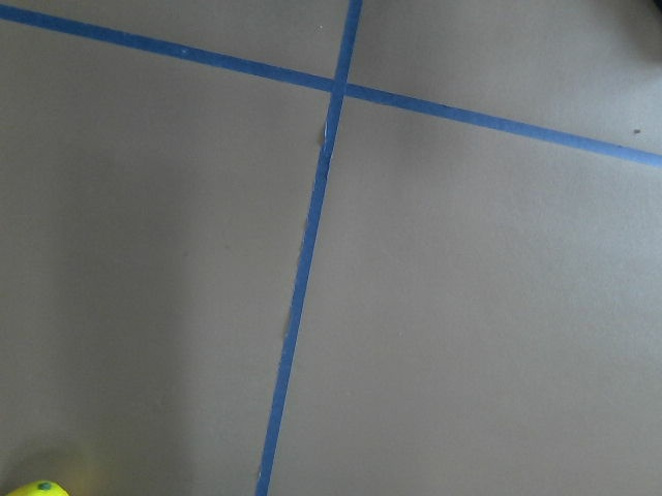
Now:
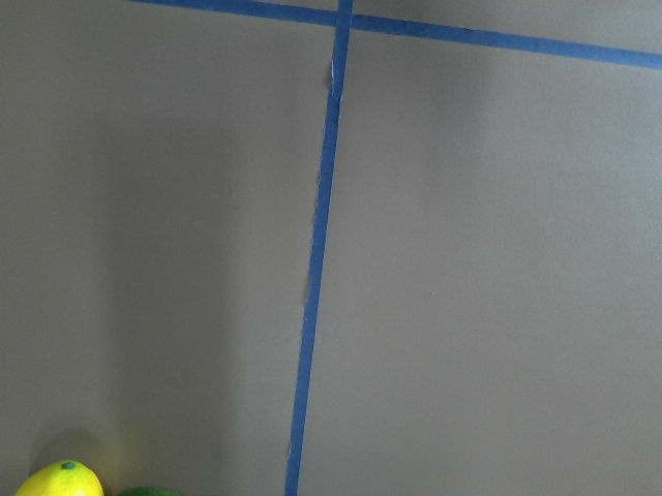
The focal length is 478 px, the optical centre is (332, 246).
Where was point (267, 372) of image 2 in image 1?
[244, 400]
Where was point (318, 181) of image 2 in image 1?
[305, 227]
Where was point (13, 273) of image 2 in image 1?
[4, 295]
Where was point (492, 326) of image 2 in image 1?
[450, 365]
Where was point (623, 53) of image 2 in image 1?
[572, 137]
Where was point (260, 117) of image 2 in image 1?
[256, 166]
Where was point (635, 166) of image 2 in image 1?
[577, 234]
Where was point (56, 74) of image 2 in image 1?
[66, 111]
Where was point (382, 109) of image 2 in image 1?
[366, 168]
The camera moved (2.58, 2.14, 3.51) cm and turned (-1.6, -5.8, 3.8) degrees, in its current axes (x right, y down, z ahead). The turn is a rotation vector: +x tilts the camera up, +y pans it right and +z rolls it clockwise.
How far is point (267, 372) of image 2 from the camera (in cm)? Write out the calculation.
In image 1: (244, 400)
Lens distortion: small
Without the rotation = (244, 400) rotated by (1.6, 5.8, -3.8) degrees = (303, 387)
Disparity in x = 303 - 267 = 36 px
Pixels from centre = 303 - 332 = -29 px
Depth = (focal length * move right - pixels from centre * move ahead) / disparity = (478 * 2.58 - (-29) * 3.51) / 36 = (1233.24 - (-101.79)) / 36 = 1335.03 / 36 = 37.1 cm
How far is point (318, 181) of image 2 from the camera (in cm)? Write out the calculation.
In image 1: (305, 227)
Lens distortion: small
Without the rotation = (305, 227) rotated by (1.6, 5.8, -3.8) degrees = (352, 214)
Disparity in x = 352 - 318 = 34 px
Pixels from centre = 352 - 332 = 20 px
Depth = (focal length * move right - pixels from centre * move ahead) / disparity = (478 * 2.58 - 20 * 3.51) / 34 = (1233.24 - 70.2) / 34 = 1163.04 / 34 = 34.2 cm
